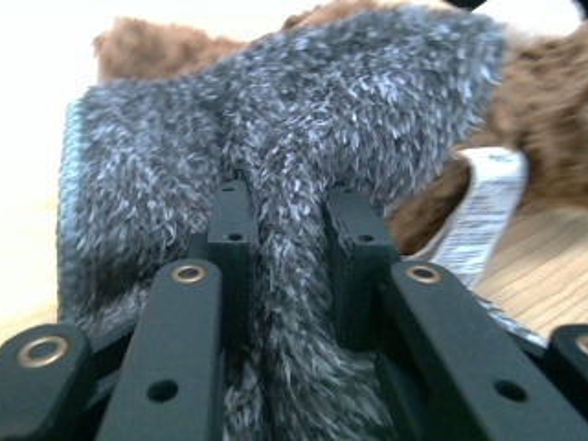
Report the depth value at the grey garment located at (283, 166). I'd say 10.2 centimetres.
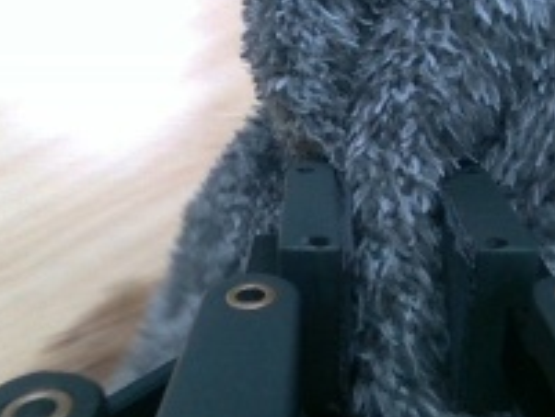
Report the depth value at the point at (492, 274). I'd say 7.8 centimetres.
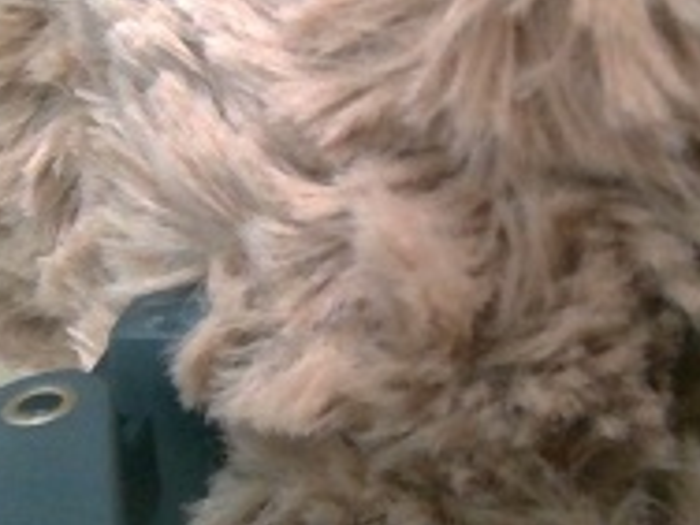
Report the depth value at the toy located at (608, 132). I'd say 5.9 centimetres.
